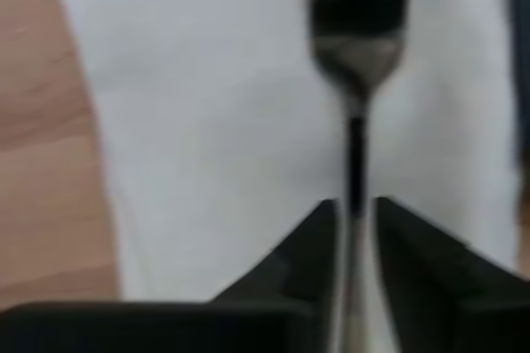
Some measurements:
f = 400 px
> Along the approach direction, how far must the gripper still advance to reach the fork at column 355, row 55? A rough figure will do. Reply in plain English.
The forward offset of the fork at column 355, row 55 from the gripper's fingertips along the tool axis is 2 cm.
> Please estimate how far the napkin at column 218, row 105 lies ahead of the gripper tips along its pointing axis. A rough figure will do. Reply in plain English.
The napkin at column 218, row 105 lies ahead of the gripper tips, along the gripper axis, by 2 cm.
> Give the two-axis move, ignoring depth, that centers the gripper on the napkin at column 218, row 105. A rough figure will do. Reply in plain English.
Aiming the tool tip at the napkin at column 218, row 105 without moving forward requires 4 cm left and 3 cm up.
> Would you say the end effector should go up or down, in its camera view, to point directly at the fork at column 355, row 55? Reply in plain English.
In the camera picture, the vertical way to aim at the fork at column 355, row 55 is up.
